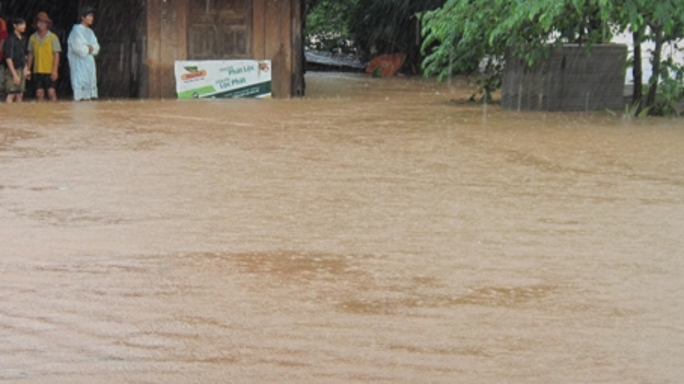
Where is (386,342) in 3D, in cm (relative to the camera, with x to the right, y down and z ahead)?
(20, 70, 623)

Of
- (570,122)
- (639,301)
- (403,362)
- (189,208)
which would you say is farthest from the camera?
(570,122)

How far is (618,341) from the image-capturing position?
6.28 m

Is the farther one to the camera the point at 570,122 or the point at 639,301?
the point at 570,122

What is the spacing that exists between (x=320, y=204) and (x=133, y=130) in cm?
588

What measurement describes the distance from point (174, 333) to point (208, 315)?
0.38 meters

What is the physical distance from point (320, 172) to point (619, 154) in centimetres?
331

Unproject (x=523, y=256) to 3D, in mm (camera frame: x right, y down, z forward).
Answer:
(1091, 391, 8172)

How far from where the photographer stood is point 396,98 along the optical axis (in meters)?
21.8

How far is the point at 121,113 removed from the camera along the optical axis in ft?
57.7

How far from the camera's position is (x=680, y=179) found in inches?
454

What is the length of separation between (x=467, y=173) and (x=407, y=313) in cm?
521

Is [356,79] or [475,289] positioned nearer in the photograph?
[475,289]

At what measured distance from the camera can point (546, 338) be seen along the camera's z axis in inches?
249

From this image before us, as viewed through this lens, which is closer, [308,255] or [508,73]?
[308,255]

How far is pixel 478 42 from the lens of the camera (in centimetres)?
1833

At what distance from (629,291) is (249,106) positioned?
40.7 ft

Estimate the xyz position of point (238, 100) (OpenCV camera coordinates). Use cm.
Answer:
(-157, -140, 2025)

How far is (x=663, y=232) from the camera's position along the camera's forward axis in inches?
353

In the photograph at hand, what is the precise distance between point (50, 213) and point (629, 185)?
475cm

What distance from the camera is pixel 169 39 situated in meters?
20.4

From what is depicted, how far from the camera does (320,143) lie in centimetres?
1420

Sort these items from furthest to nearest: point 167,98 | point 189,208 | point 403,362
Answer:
point 167,98
point 189,208
point 403,362
